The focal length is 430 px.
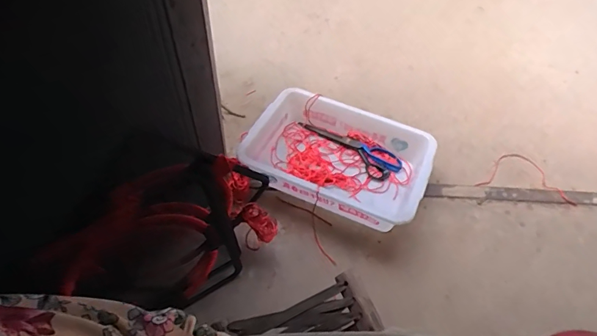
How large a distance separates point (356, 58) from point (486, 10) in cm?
56.6

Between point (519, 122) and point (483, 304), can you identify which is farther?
point (519, 122)

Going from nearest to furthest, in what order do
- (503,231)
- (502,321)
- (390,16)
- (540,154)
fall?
(502,321) → (503,231) → (540,154) → (390,16)

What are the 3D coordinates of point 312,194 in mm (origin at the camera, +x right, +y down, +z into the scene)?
(32, 59, 945)

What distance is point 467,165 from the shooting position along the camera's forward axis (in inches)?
44.22

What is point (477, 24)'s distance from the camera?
1.458 meters

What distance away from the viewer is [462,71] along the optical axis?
133.7cm

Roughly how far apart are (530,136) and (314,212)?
2.271ft

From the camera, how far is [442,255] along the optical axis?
38.11 inches

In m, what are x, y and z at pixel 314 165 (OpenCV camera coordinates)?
(0.038, -0.007, 1.051)

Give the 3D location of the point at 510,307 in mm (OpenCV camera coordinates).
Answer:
(464, 305, 932)

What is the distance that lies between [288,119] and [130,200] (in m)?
0.549

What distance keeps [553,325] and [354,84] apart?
2.536 ft

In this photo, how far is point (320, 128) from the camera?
1.128 meters

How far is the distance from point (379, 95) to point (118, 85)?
0.812 meters

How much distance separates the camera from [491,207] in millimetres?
1027

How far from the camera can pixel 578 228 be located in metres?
1.029

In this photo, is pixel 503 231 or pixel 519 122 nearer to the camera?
pixel 503 231

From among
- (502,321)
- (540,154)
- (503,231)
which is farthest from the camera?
(540,154)

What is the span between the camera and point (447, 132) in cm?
117.7

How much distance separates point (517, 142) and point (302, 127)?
0.599 metres

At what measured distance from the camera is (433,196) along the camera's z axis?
3.326 ft

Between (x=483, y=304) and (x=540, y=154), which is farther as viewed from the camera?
(x=540, y=154)
